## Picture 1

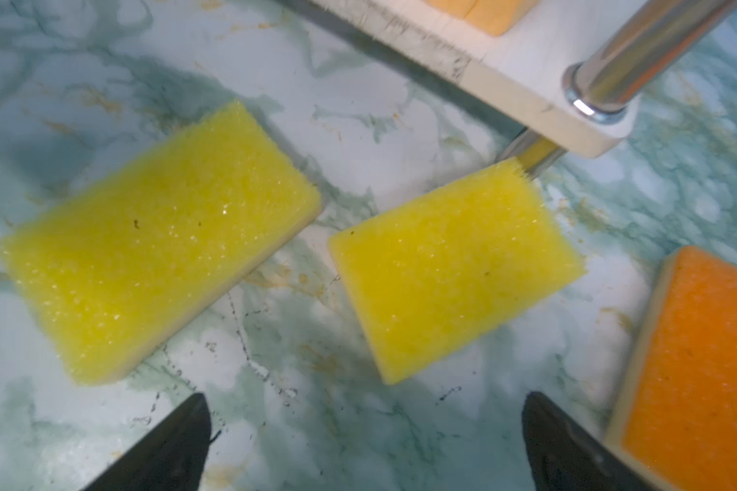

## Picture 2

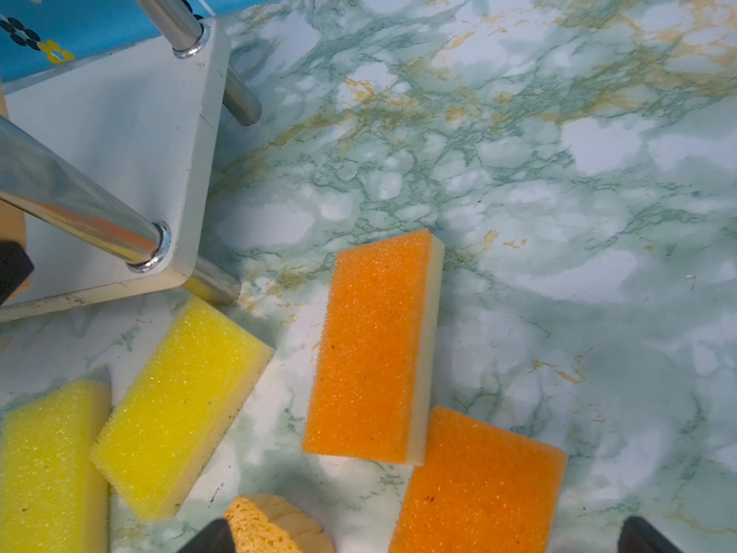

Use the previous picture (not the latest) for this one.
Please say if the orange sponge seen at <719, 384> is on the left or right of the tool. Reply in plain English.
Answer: right
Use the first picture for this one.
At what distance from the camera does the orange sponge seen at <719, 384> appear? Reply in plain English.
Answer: 14.7 cm.
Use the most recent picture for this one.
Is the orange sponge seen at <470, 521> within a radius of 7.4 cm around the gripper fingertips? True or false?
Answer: false
